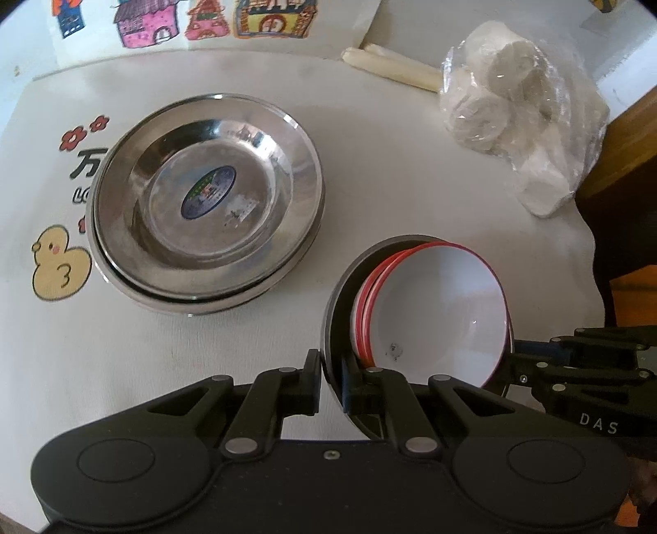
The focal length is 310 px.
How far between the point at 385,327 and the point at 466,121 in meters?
0.234

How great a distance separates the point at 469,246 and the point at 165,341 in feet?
0.833

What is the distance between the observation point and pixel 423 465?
0.053 m

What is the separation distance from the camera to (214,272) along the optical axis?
177 millimetres

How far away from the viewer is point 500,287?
154 mm

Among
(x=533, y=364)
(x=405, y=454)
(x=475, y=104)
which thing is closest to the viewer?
(x=405, y=454)

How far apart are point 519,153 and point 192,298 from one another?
32.3cm

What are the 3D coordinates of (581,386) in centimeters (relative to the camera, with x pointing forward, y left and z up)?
(10.4, -11.9, -4.9)

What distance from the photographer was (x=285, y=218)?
0.635 ft

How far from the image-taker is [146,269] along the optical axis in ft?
0.527

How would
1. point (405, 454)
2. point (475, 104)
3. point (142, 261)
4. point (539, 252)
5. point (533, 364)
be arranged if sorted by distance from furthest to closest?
point (539, 252) > point (475, 104) > point (142, 261) > point (533, 364) > point (405, 454)

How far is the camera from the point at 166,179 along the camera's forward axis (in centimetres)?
19.1

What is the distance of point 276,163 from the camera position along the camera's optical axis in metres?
0.207

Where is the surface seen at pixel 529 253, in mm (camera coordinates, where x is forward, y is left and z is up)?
(273, -207, 32)

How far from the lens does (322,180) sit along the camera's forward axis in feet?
0.637

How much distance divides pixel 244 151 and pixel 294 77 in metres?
0.123

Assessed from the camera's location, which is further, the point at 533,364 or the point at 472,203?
the point at 472,203

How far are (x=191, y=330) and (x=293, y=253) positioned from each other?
83mm

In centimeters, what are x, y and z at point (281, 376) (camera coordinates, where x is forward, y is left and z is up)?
(10.0, 1.7, -3.1)

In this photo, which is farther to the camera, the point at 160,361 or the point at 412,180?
the point at 412,180

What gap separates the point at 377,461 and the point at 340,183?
215mm

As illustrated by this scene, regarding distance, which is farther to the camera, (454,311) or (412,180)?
(412,180)

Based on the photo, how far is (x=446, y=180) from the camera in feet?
0.878
